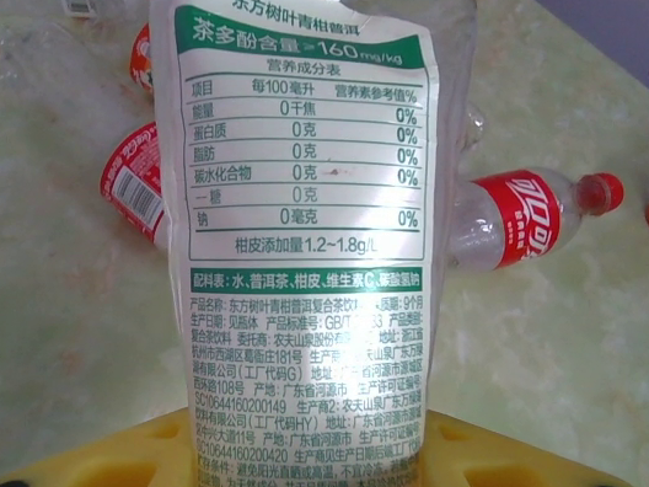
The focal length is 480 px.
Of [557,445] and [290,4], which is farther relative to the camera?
[557,445]

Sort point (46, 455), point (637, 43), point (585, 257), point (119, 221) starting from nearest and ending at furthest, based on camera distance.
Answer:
point (46, 455)
point (119, 221)
point (585, 257)
point (637, 43)

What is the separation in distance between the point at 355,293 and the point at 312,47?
0.04m

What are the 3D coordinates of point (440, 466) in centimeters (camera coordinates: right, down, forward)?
(1.7, 3.2, 6.9)

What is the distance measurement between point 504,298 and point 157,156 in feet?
0.82

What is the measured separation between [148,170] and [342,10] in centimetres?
20.3

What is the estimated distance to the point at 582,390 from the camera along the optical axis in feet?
1.08

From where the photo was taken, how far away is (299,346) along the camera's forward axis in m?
0.07

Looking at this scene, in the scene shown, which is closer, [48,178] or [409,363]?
[409,363]

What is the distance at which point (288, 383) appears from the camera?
0.226 feet

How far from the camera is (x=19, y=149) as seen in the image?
1.005 ft

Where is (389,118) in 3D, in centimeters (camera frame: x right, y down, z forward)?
(1.0, -1.9, 7.4)

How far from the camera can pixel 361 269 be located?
71 mm

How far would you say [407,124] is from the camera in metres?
0.07

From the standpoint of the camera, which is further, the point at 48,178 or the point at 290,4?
the point at 48,178

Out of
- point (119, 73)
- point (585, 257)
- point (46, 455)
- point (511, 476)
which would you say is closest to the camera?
point (511, 476)

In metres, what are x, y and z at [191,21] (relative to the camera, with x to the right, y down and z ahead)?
(-0.020, -0.033, 0.071)

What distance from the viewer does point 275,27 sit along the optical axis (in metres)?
0.07

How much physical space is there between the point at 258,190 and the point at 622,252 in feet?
1.34

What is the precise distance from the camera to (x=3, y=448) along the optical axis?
0.761ft

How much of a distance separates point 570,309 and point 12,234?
378 millimetres

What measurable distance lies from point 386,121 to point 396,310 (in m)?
0.03

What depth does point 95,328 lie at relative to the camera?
26.9 cm
